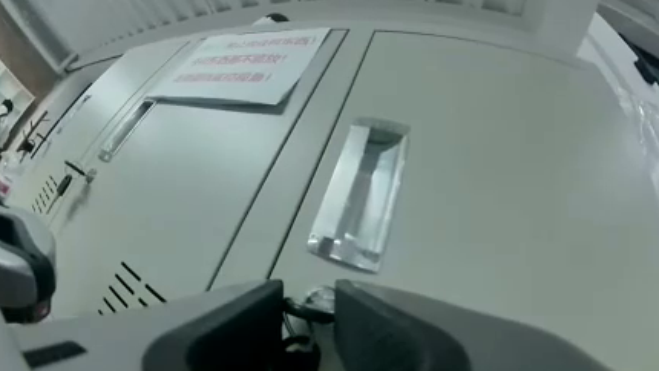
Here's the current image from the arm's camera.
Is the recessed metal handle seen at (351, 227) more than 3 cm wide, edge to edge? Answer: Yes.
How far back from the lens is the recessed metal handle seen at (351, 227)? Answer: 12.7 cm.
